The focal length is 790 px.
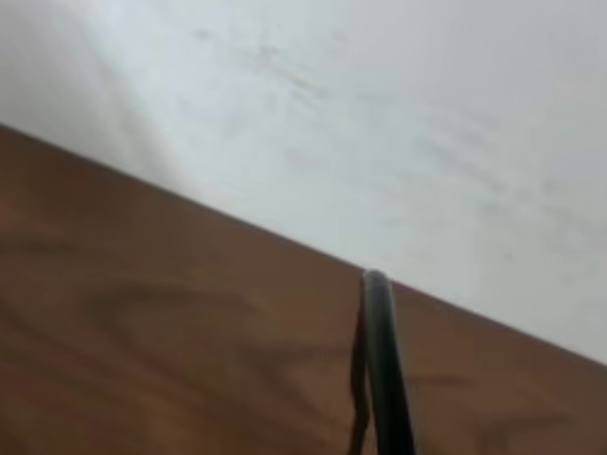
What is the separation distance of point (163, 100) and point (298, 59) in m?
0.09

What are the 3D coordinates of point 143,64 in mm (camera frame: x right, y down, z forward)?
(-90, -93, 479)

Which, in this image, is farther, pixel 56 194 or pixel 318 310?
pixel 318 310

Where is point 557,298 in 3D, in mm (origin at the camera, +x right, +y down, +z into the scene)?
(210, 58, 628)

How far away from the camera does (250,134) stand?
20.29 inches

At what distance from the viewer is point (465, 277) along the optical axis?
24.31 inches

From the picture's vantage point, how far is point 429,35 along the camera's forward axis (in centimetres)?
43.3

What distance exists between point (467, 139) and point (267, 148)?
130mm

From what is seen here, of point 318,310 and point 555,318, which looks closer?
point 318,310

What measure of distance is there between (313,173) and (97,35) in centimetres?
15.7

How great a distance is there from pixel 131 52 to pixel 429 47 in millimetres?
169

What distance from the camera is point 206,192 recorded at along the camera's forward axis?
1.868 feet

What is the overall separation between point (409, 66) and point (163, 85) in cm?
14.8

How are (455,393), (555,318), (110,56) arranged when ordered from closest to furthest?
(110,56), (455,393), (555,318)

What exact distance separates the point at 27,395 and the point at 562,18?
0.36 m

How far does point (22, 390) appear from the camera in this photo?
0.46 m

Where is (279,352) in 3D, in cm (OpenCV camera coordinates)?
(-1.6, 8.7, 54.9)

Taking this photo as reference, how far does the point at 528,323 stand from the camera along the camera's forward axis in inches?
26.08

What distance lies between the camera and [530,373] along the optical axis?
0.66m

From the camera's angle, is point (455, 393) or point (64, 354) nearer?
point (64, 354)

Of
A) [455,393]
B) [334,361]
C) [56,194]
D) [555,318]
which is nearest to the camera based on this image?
[56,194]

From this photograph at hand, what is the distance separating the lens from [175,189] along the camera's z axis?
0.57m

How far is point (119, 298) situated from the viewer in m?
0.51
